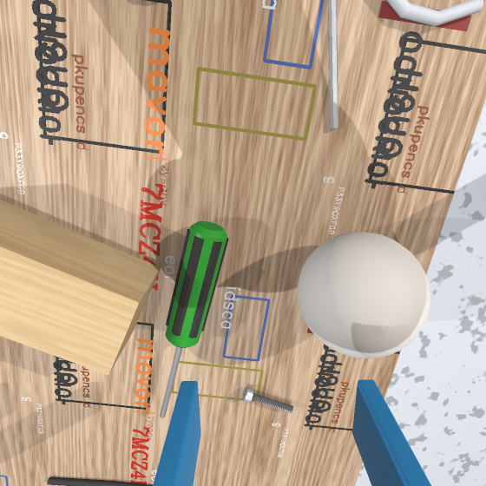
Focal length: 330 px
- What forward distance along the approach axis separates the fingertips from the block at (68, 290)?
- about 53 mm
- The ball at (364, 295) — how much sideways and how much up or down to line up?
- 39 mm to the right, 21 mm up
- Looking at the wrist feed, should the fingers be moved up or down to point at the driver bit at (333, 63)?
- up
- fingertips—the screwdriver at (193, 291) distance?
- about 85 mm
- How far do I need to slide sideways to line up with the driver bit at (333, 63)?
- 32 mm to the right
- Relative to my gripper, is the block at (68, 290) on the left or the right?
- left
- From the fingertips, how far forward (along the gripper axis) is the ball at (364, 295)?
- about 38 mm
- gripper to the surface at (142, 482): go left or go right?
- left
